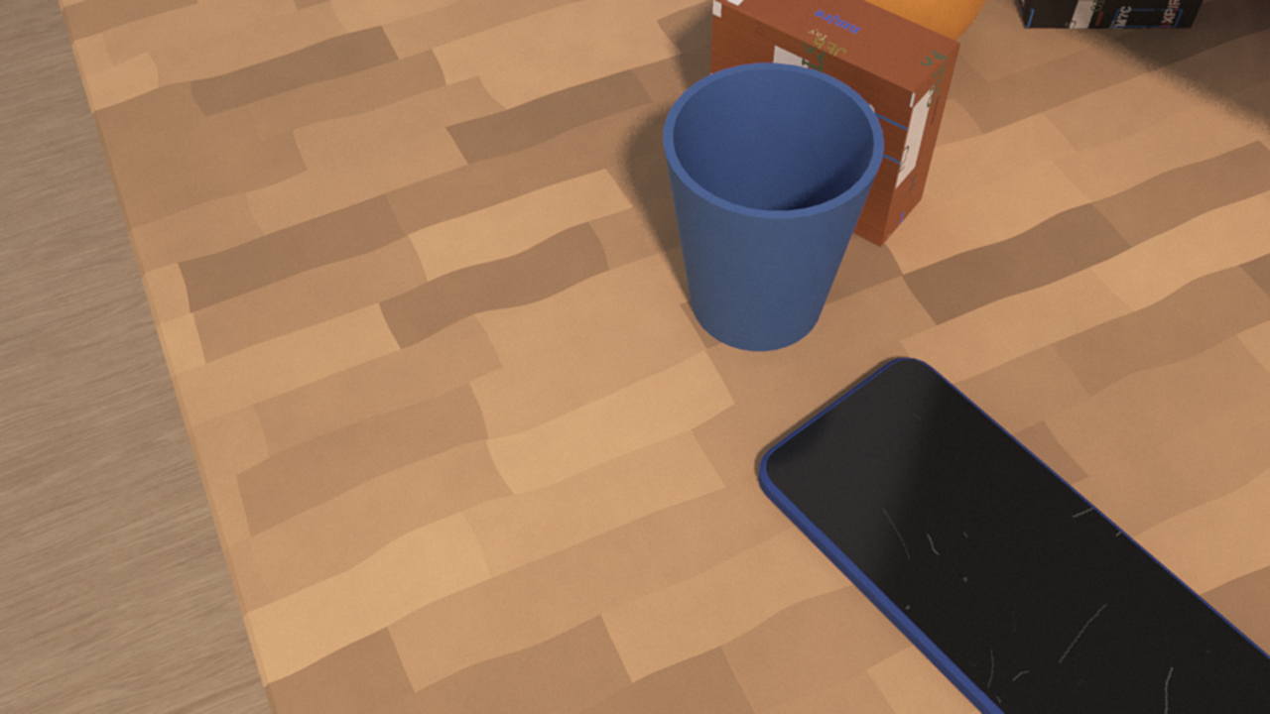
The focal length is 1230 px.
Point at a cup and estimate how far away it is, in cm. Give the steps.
Pixel: (768, 166)
Endpoints: (700, 325), (802, 67)
Size in the image = sqrt((802 - 700)^2 + (325 - 67)^2) = 277 px
Real size ≈ 9.3 cm
Depth = focal length * real size / size in the image = 1230 * 9.3 / 277 = 41.3 cm
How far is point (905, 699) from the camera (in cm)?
35.5
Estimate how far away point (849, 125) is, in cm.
39.2
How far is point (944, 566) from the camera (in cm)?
37.0
